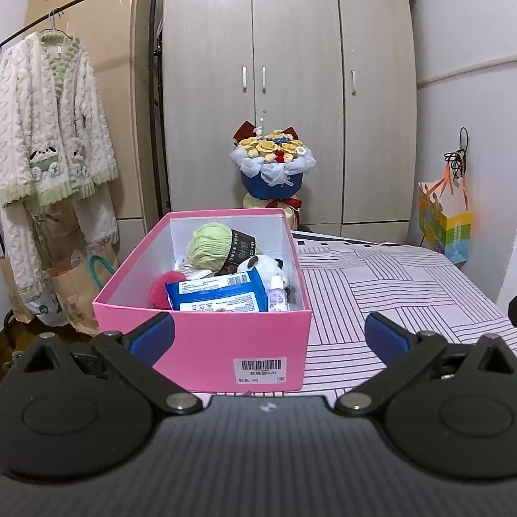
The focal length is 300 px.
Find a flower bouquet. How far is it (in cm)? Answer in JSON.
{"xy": [273, 162], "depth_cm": 87.9}
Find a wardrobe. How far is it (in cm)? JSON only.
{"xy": [328, 68], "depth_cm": 101.9}
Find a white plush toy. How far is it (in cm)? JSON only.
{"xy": [268, 266], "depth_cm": 41.0}
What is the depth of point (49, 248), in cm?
128.3
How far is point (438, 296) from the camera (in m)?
0.455
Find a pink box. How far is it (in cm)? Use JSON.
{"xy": [200, 361], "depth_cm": 26.8}
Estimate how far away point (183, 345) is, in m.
0.258
